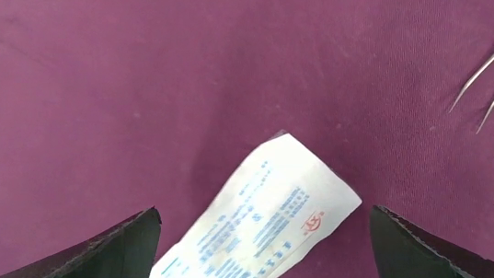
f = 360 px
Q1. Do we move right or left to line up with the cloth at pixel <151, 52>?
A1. left

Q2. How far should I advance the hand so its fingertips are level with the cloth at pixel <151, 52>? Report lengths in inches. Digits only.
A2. 2.6

